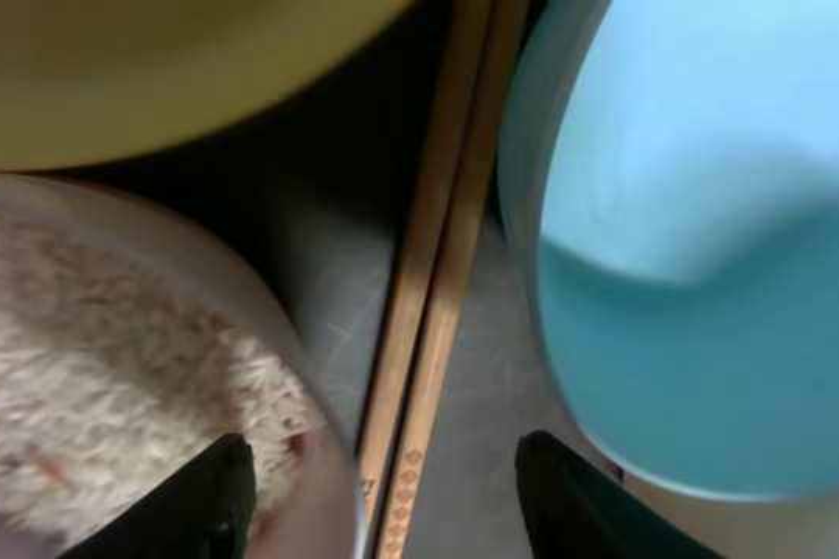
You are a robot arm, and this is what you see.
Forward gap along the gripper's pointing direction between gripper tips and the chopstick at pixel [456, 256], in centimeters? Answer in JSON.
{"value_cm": 3.5}
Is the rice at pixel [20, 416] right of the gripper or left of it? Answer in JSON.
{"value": "left"}
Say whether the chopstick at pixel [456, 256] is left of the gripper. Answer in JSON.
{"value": false}
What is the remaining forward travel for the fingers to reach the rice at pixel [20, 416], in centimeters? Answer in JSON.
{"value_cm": 1.8}
